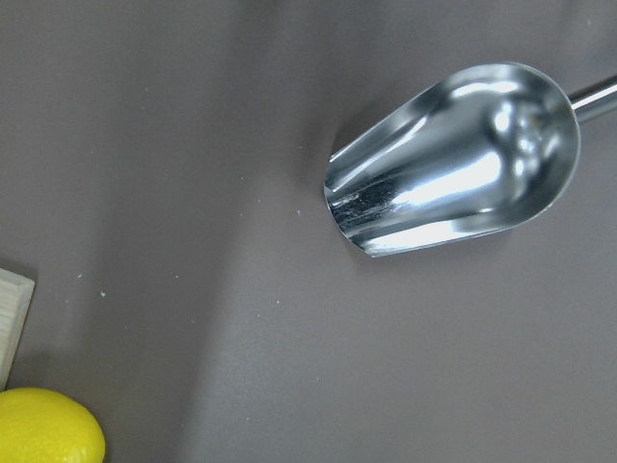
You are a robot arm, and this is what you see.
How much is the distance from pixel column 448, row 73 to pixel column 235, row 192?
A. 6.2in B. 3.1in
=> A
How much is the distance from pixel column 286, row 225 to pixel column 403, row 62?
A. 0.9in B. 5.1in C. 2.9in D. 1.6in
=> B
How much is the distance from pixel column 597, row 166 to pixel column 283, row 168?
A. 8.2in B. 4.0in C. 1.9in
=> A
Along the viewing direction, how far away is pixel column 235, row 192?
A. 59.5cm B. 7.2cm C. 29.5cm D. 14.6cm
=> C
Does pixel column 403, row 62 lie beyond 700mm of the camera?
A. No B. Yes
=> A
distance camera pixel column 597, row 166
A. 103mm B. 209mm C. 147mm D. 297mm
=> D
